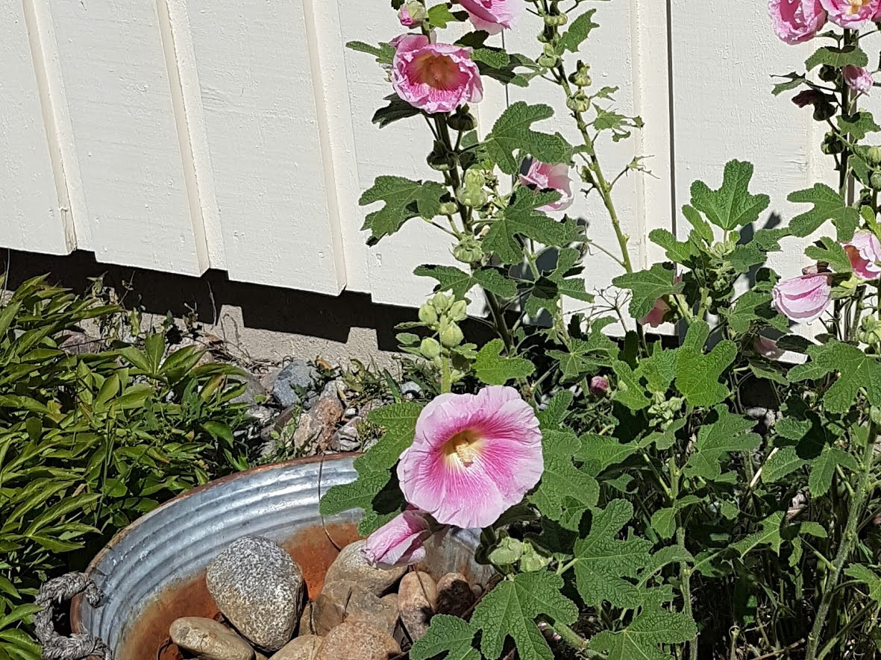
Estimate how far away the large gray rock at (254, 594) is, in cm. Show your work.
Endpoints: (219, 553), (293, 634)
Real span ≈ 22.4 cm
Span in pixels = √((293 - 219)² + (634 - 553)²) = 110 px
Focal length ≈ 1350 px
Distance = focal length · real span / span in pixels = 1350 · 22.4 / 110 = 274.9 cm
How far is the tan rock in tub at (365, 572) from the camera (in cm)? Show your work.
Endpoints: (338, 554), (393, 585)
Real span ≈ 13.3 cm
Span in pixels = √((393 - 338)² + (585 - 554)²) = 63 px
Distance = focal length · real span / span in pixels = 1350 · 13.3 / 63 = 285.0 cm
